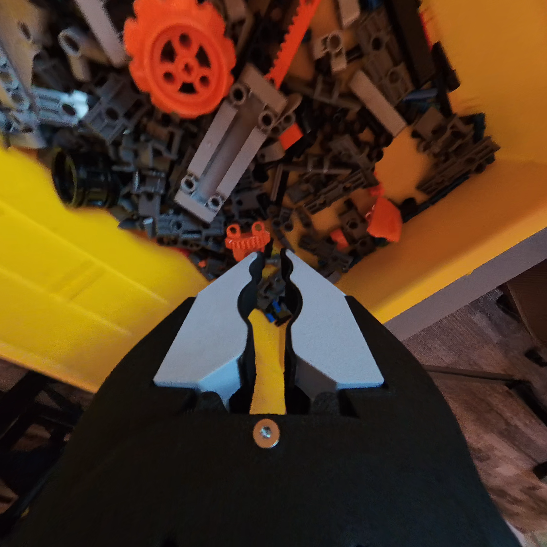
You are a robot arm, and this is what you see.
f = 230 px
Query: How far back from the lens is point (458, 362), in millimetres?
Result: 1314 millimeters
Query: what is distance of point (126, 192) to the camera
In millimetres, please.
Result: 135 millimeters
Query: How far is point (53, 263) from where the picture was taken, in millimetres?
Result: 107 millimeters
